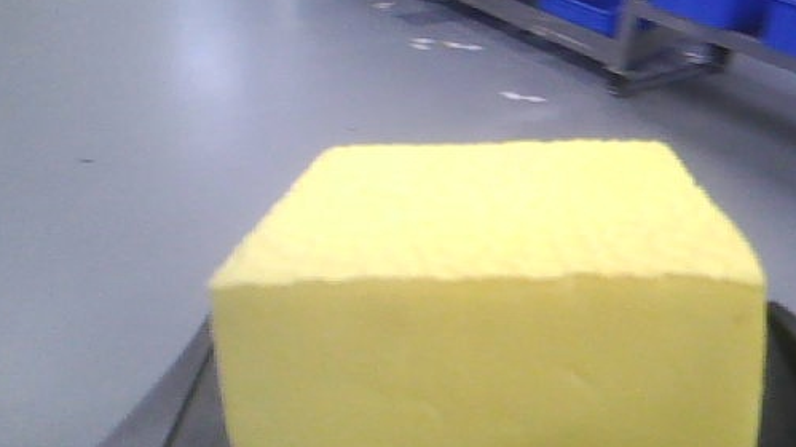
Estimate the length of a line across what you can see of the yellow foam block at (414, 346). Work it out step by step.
True size ~ 5.7 cm
Edge pixels: (216, 346), (764, 346)
Apparent size = 764 - 216 = 548 px
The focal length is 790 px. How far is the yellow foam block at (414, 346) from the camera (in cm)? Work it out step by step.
Depth = focal length * true size / apparent size = 790 * 5.7 / 548 = 8.2 cm
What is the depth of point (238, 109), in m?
2.439
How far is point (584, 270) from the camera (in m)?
0.079
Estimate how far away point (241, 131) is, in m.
2.300
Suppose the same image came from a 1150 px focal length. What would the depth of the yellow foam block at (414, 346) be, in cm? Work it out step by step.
Depth = focal length * true size / apparent size = 1150 * 5.7 / 548 = 12.0 cm
